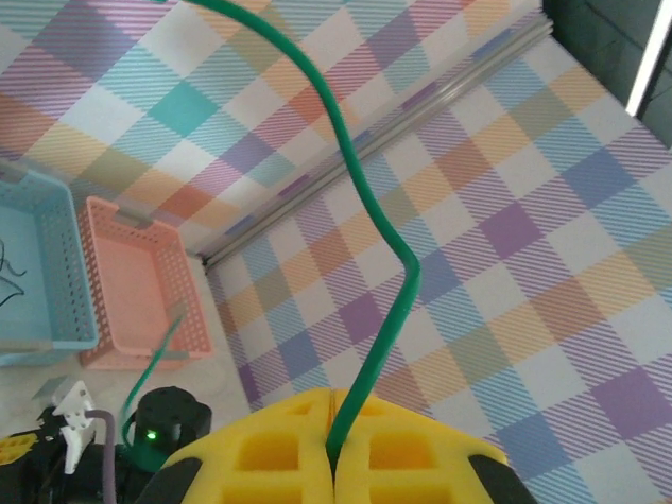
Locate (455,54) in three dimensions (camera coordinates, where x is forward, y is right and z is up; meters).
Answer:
(0.857, 0.247, 0.406)

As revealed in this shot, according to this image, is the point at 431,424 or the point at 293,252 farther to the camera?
the point at 293,252

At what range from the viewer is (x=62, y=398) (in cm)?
38.3

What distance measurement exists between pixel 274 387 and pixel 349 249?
0.36 meters

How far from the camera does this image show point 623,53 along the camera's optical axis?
380.3 cm

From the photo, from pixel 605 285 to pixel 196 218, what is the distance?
83.3cm

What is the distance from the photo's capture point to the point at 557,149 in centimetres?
81.0

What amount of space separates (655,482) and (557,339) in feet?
0.80

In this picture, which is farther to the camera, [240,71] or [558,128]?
[558,128]

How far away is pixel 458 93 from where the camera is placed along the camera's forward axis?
2.988 feet

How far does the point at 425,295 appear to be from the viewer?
2.828ft

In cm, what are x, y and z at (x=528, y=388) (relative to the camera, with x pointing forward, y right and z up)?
(74.6, 34.4, -24.5)

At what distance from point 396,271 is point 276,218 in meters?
0.33

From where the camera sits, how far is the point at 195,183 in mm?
851

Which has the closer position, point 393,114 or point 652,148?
point 652,148

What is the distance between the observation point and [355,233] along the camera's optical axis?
963 millimetres

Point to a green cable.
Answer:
[369,372]

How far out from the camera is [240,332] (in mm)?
1035
